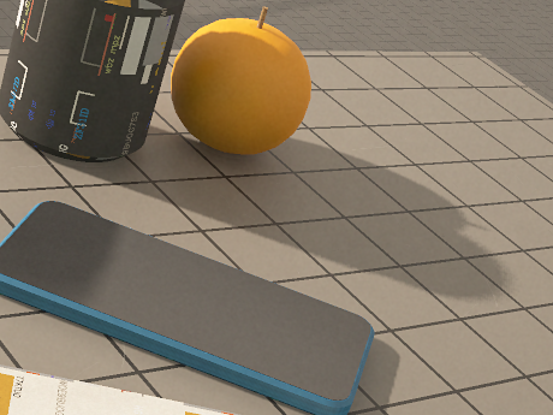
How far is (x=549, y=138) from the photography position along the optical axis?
0.836 metres

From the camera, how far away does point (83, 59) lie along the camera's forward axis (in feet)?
1.991

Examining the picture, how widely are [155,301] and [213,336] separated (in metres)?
0.027

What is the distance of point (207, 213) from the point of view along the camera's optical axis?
0.629 metres

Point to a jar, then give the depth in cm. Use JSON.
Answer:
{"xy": [94, 37], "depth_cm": 60.2}

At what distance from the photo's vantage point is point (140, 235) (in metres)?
0.578

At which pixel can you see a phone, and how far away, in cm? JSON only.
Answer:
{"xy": [183, 307], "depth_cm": 54.0}

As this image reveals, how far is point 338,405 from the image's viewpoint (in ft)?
1.690

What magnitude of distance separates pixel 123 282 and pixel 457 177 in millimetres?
257

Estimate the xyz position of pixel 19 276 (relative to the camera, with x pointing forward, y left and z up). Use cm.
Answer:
(52.5, 9.3, -2.5)

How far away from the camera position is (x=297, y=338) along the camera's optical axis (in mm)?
544

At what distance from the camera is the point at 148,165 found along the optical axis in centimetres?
65.3

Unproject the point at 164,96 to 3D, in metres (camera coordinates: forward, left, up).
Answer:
(0.725, 0.056, 0.055)

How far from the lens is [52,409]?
47.6cm
